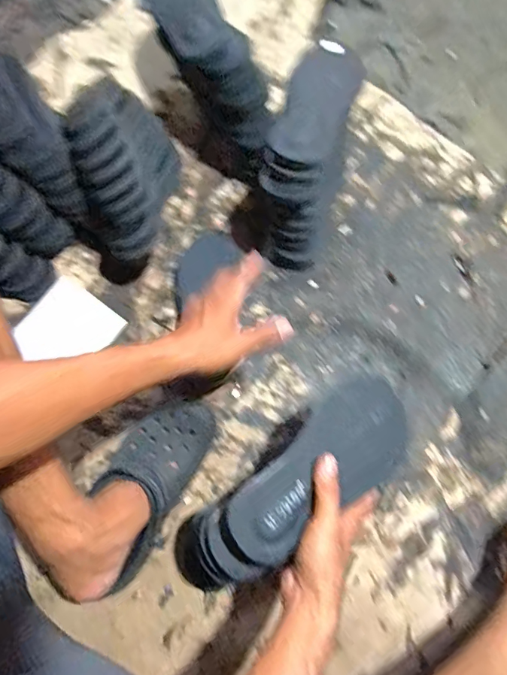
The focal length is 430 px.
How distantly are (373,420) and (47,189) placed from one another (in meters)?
0.499

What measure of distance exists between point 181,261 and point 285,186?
0.626 feet

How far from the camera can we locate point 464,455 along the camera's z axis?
571 mm

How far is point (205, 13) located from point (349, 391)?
542 mm

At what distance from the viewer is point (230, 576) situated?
42.0 centimetres

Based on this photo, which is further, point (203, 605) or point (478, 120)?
point (478, 120)

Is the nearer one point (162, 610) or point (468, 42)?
point (162, 610)

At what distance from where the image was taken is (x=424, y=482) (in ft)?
1.866

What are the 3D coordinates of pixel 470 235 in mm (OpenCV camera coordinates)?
(326, -153, 642)

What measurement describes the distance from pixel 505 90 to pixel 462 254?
33.0cm

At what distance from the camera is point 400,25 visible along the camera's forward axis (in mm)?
751

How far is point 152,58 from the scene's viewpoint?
770 mm

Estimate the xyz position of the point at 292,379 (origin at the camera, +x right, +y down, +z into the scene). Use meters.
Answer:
(0.055, 0.060, 0.605)

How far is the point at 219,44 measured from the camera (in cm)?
56.4

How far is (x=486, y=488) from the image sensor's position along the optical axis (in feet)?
1.830

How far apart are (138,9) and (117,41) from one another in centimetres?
6.8

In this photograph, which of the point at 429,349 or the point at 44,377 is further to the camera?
the point at 429,349

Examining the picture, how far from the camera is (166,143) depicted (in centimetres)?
66.8

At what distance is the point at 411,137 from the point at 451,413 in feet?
1.461

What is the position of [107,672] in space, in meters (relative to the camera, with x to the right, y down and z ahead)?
(-0.127, 0.293, 0.374)

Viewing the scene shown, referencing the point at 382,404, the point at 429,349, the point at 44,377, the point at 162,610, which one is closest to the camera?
the point at 44,377

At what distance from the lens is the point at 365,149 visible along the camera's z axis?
2.234 feet

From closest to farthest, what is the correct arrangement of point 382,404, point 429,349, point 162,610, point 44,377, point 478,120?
point 44,377 → point 382,404 → point 162,610 → point 429,349 → point 478,120
